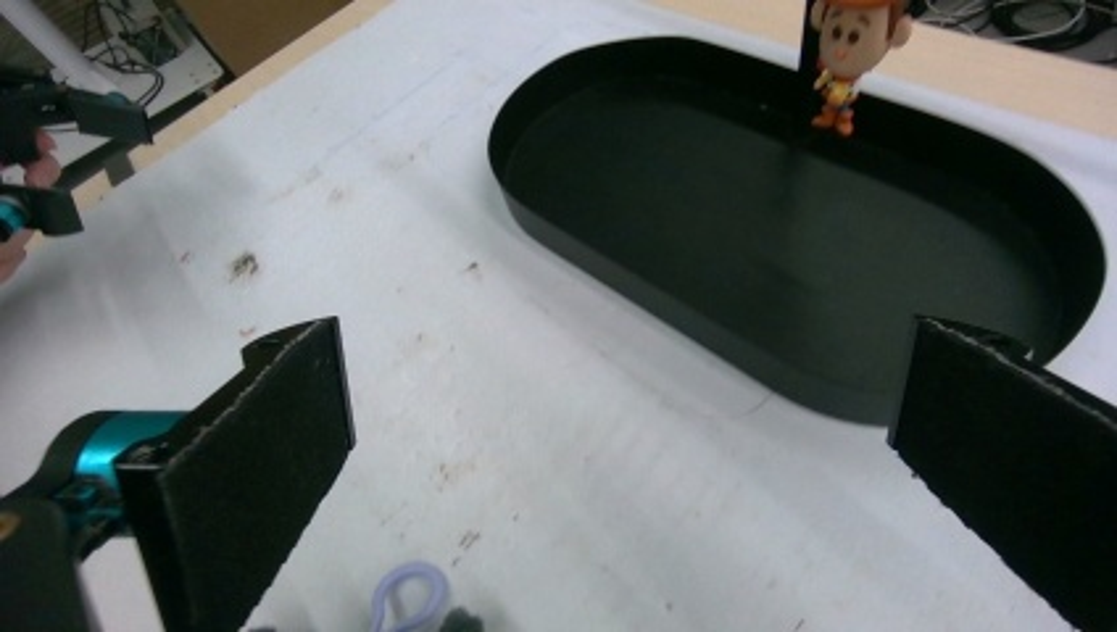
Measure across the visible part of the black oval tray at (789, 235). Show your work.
Actual size ≈ 28.8 cm
Edges: (490, 135), (1075, 330)
Apparent size = √((1075 − 490)² + (330 − 135)²) = 617 px
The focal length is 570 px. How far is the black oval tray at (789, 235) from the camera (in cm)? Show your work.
Distance from the camera = focal length × actual size ÷ apparent size = 570 × 28.8 ÷ 617 = 26.6 cm
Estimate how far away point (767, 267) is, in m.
0.277
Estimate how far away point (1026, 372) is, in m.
0.070
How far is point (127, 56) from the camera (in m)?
1.778
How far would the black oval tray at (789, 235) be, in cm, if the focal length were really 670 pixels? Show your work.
Distance from the camera = focal length × actual size ÷ apparent size = 670 × 28.8 ÷ 617 = 31.3 cm
